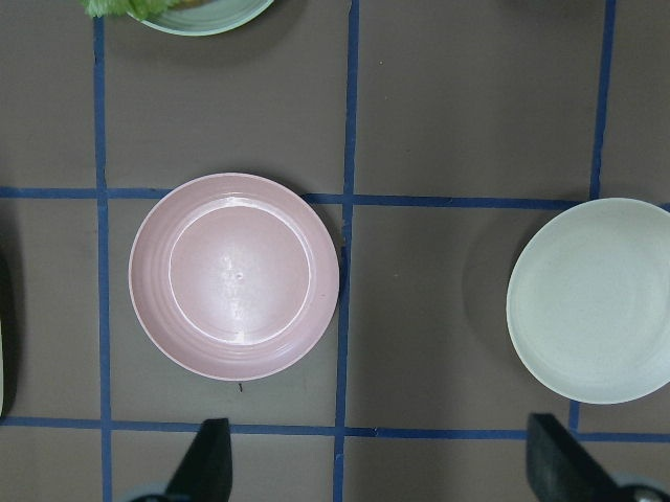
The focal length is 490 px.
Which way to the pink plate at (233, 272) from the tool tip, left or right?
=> left
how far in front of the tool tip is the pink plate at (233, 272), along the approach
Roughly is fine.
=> 33 cm
